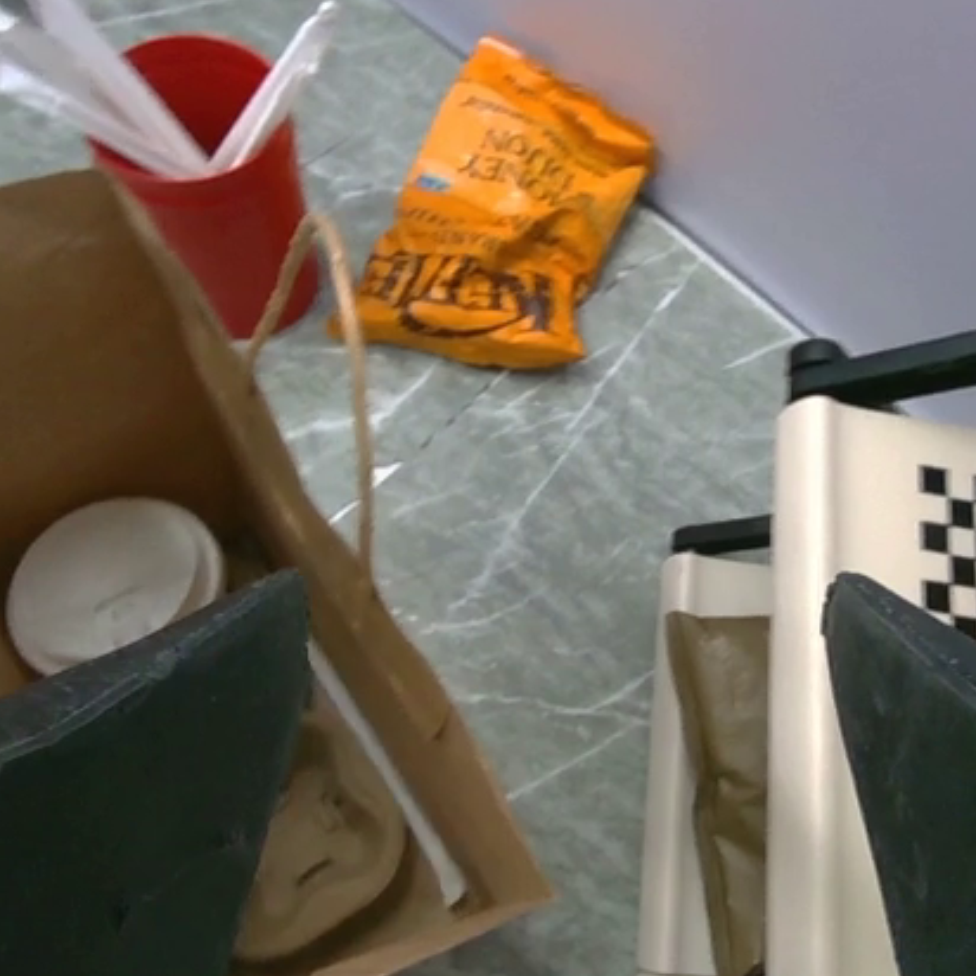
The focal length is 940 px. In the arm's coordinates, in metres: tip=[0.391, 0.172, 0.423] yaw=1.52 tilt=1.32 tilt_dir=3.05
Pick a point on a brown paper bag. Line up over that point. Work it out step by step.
Brown paper bag: at (27, 363)
Where the gripper would land: (487, 820)
Gap right in the picture ~ -0.183 m
Gap up in the picture ~ 0.133 m
Picture right, in the arm's axes = (cos(yaw), sin(yaw)) = (cos(1.52), sin(1.52)) = (0.051, 0.999)
Picture up, in the arm's axes = (-sin(yaw), cos(yaw)) = (-0.999, 0.051)
Move = gap right * picture right + gap up * picture up = -0.183 * (0.051, 0.999) + 0.133 * (-0.999, 0.051) = (-0.142, -0.176) m
Goal = tip + move = (0.391, 0.172) + (-0.142, -0.176) = (0.249, -0.004) m
Distance to move = sqrt((-0.142)**2 + (-0.176)**2) = 0.226 m
Lined up before the move (within 0.02 m)? 0.226 >= 0.02, so no
